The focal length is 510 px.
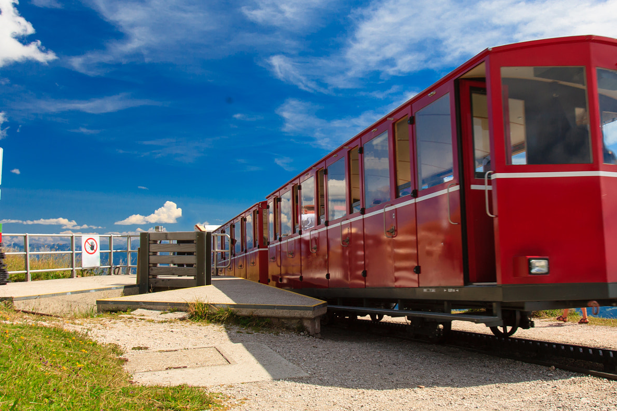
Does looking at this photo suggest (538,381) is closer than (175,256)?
Yes

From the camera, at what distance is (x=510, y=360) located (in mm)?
6023

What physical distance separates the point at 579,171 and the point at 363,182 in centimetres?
375

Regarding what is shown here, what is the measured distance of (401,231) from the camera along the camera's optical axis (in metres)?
7.06

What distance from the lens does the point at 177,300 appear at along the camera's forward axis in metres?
10.2

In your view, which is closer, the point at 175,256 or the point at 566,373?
the point at 566,373

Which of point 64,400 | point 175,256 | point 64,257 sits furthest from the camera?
point 64,257

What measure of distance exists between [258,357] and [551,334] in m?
5.40

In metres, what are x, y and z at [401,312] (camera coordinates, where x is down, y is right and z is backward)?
(1.52, 1.33, -7.08)

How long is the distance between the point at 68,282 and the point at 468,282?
12338mm

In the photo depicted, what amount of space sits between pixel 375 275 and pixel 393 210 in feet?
3.74

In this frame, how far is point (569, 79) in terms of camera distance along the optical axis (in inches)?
210

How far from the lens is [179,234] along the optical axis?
45.7 feet

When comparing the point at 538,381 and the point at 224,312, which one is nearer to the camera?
the point at 538,381

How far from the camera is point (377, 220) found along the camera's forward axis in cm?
772

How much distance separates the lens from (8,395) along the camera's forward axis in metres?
3.16

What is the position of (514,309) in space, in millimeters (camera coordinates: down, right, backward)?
(1142, 2279, -5339)

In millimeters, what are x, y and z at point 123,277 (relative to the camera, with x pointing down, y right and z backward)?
(2408, -5992, -17764)

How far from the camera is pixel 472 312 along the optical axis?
22.5 ft

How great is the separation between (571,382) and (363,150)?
479 cm

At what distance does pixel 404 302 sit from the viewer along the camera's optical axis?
7398 mm

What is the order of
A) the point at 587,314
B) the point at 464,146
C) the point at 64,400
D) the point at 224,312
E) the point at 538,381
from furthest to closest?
the point at 587,314
the point at 224,312
the point at 464,146
the point at 538,381
the point at 64,400

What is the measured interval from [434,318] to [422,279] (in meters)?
0.86
